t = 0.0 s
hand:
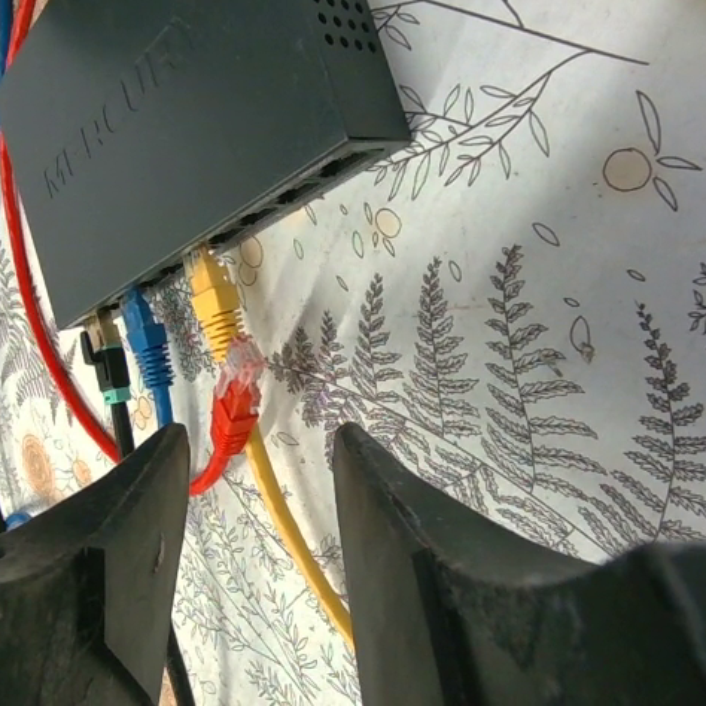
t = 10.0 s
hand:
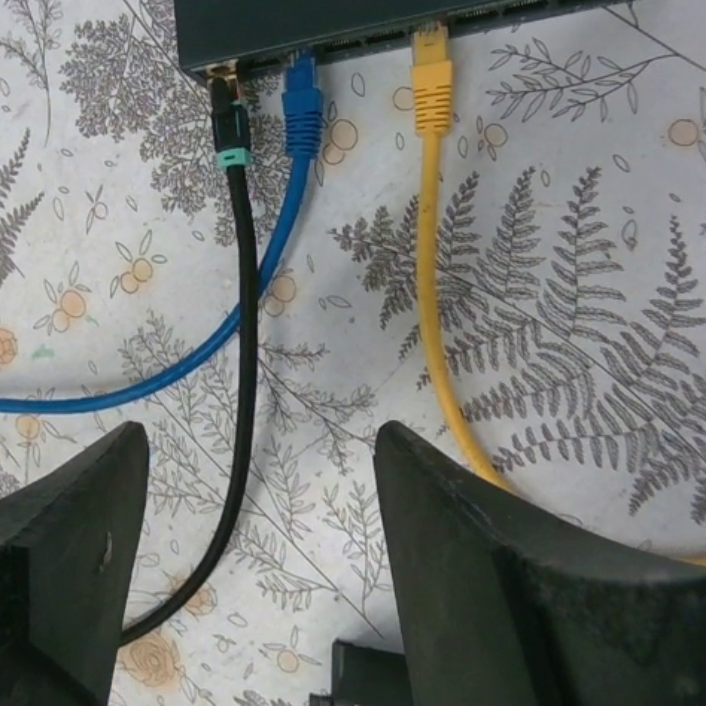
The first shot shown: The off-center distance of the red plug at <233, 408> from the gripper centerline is 9 millimetres left.
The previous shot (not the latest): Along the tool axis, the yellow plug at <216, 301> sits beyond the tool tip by 53 millimetres.
